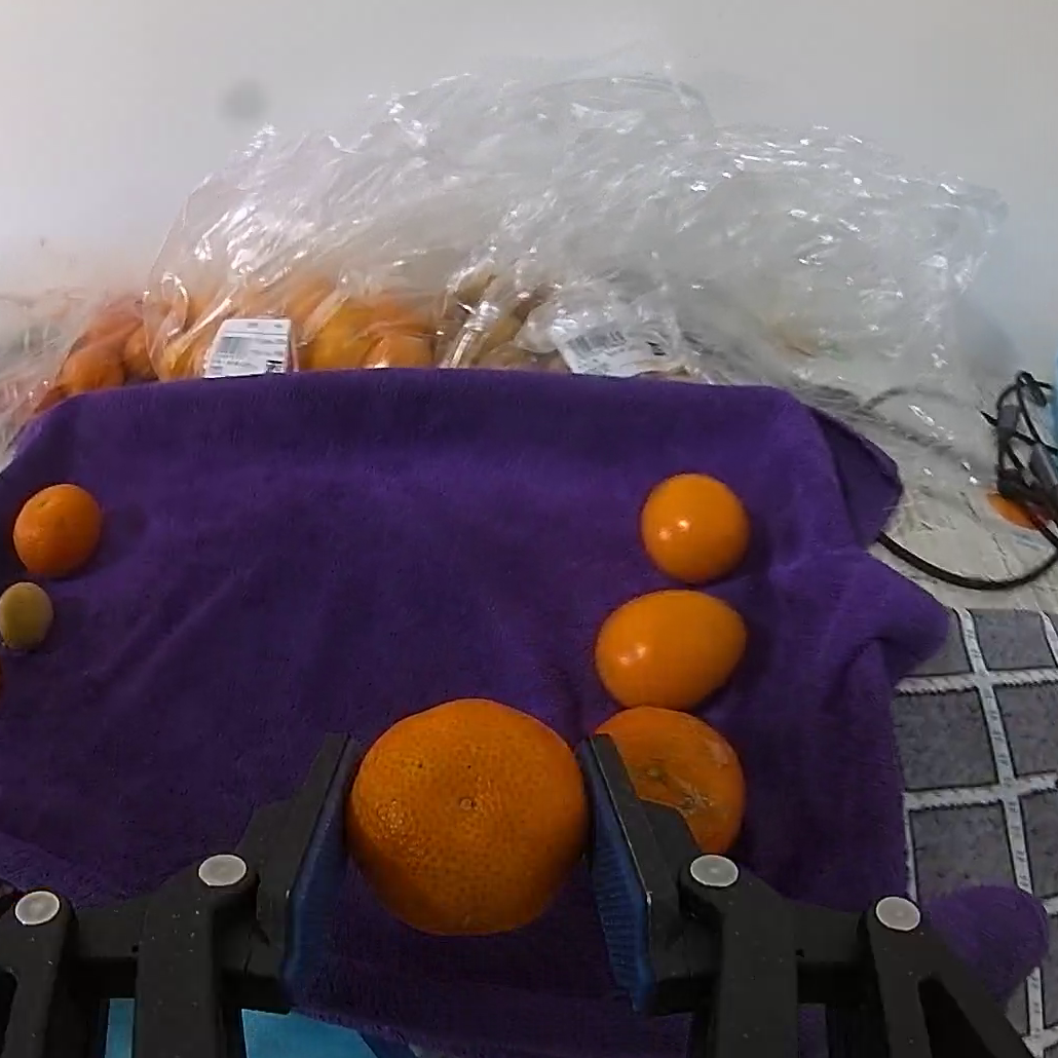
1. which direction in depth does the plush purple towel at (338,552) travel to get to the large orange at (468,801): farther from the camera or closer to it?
Closer.
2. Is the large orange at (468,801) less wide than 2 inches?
Yes.
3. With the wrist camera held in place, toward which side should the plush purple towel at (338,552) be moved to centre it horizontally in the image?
Right.
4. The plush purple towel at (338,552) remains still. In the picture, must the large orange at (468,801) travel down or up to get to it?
Up.
